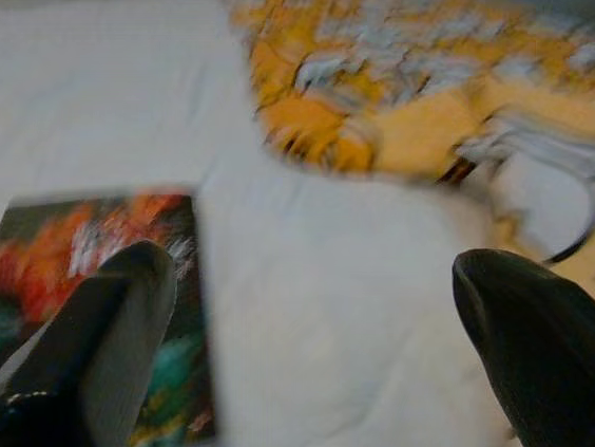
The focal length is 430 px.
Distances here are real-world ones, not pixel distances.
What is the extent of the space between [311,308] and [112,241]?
14.9cm

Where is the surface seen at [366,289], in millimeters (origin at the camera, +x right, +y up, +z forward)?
(47, -45, 294)

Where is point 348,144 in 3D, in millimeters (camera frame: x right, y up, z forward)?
(50, 79, 428)

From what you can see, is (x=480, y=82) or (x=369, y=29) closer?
(x=480, y=82)

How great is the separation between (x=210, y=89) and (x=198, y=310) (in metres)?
0.366

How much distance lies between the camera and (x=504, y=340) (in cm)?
8.3

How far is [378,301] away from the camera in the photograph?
11.30 inches

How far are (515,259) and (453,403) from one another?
0.188 m

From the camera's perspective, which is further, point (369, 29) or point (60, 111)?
point (369, 29)

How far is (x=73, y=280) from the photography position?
26.9 centimetres

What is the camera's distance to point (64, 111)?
1.538ft

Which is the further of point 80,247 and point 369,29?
point 369,29

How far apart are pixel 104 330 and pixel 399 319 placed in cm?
23.9

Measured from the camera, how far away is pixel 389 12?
0.944 meters

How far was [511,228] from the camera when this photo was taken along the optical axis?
309mm

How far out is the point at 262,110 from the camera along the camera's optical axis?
50.0 cm

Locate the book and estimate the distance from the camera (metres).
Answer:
(52, 239), 0.298 metres

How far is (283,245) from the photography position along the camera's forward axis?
0.321m
